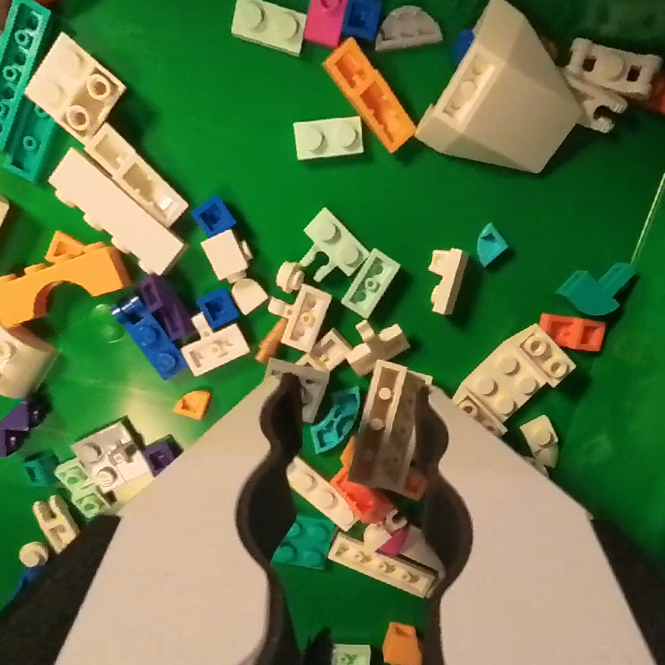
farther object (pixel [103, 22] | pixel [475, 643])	pixel [103, 22]
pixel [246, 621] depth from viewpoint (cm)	7.1
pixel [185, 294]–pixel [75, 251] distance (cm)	2.8
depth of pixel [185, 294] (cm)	17.1
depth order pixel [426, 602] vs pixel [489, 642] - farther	pixel [426, 602]
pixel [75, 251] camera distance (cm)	16.6
